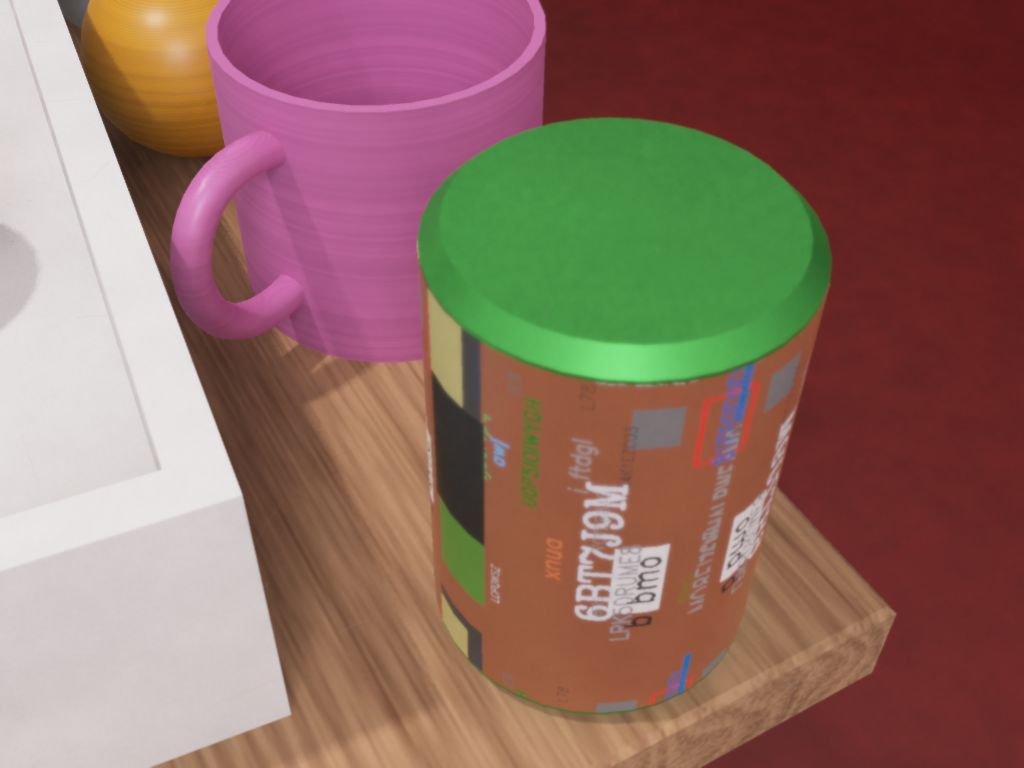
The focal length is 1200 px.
From where this photo was taken, how far away is the mug at pixel x=346, y=159? Answer: 11.7 inches
For this image, is the can at pixel x=609, y=400 less than 3.6 inches away from the camera? Reply YES or NO. Answer: NO
How much distance separates the camera from point x=896, y=542? Answer: 49.6 inches
